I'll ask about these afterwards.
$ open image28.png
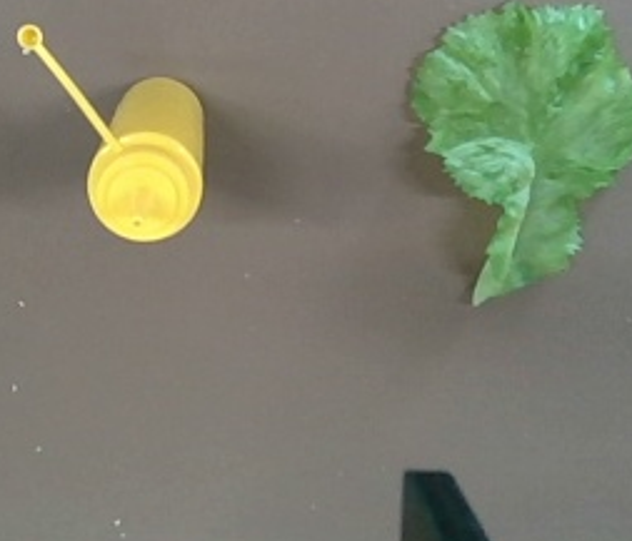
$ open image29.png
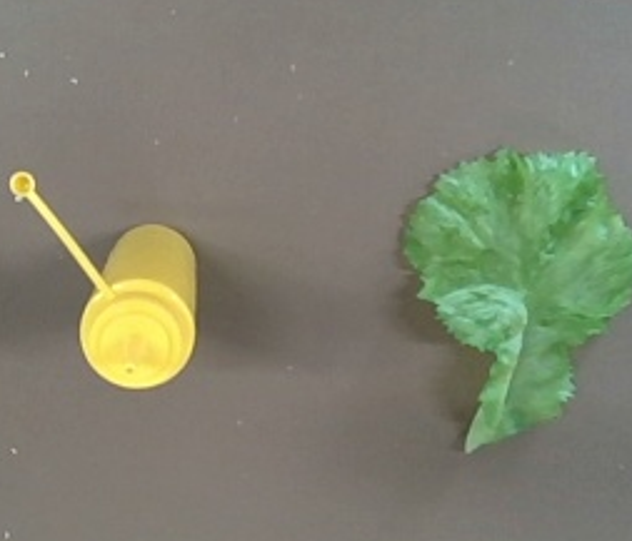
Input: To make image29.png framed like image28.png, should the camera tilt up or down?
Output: down
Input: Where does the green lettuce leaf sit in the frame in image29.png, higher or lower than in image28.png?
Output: lower
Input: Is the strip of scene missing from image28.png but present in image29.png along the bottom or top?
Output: top
